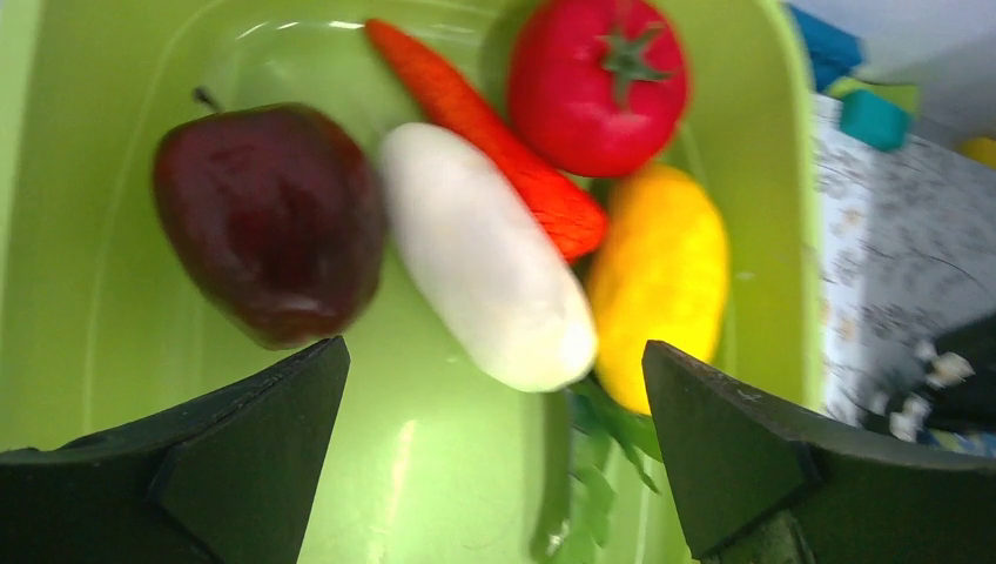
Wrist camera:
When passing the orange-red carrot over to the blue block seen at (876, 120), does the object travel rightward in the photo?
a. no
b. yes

b.

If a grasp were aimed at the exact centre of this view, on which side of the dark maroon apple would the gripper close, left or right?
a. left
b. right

b.

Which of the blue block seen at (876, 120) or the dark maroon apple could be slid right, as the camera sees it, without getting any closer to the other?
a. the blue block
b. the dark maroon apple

a.

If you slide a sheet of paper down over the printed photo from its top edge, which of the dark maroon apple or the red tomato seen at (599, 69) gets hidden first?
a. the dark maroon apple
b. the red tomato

b.

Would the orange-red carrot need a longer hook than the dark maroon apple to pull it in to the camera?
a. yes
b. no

a.

